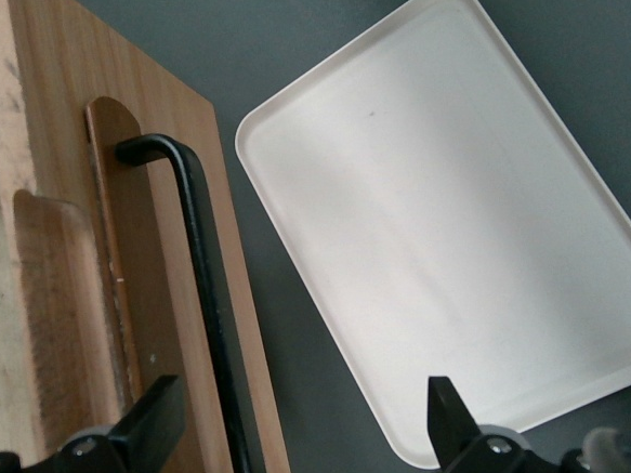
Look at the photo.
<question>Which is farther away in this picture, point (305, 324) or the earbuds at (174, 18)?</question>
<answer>I can't find the earbuds in this picture.</answer>
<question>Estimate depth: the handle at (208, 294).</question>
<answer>14.4 cm or so.</answer>
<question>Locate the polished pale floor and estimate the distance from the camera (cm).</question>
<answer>The camera can't see the polished pale floor from here.</answer>
